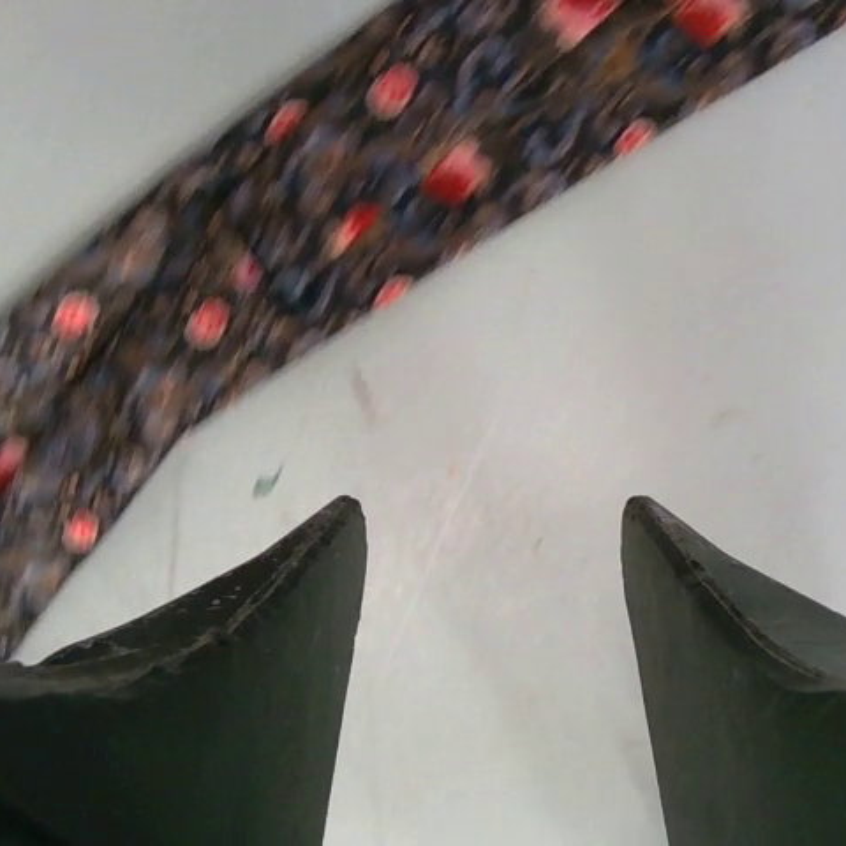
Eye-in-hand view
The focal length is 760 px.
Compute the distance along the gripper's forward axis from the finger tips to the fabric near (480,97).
12.7cm
